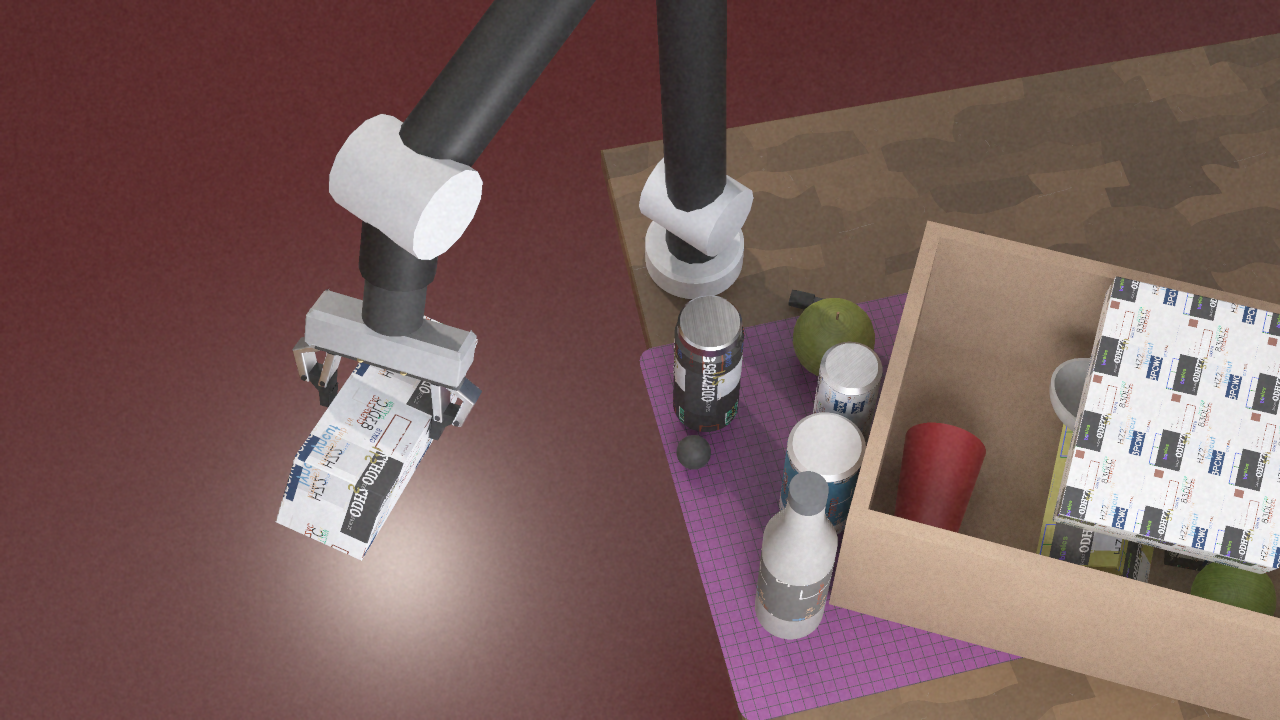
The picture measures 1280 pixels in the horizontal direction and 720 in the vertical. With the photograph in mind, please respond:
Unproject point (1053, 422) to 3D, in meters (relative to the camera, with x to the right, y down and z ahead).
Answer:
(0.380, 0.057, 1.678)

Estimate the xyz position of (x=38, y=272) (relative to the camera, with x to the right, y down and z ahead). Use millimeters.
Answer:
(-859, -125, 2609)

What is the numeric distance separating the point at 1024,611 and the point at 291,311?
1.376m

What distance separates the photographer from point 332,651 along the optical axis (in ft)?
7.597

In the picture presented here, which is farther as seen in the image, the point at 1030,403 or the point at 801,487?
the point at 1030,403

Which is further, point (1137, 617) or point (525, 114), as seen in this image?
point (525, 114)

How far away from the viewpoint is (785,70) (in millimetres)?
2788

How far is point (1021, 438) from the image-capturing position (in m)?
1.670

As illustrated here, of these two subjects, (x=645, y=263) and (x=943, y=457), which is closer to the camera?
(x=943, y=457)

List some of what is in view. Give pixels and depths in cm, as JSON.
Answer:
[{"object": "can", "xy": [827, 456], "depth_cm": 152.8}, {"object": "box", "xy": [359, 459], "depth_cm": 131.5}]

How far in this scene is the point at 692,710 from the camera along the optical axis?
7.459 feet

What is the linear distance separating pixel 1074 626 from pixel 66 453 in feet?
4.894

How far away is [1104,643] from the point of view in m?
1.496

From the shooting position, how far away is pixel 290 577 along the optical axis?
236.7 cm

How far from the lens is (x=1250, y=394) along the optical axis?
57.17 inches

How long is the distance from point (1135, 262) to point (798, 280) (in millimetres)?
328

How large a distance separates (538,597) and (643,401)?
0.318 metres

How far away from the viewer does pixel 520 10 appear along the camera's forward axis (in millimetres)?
1237
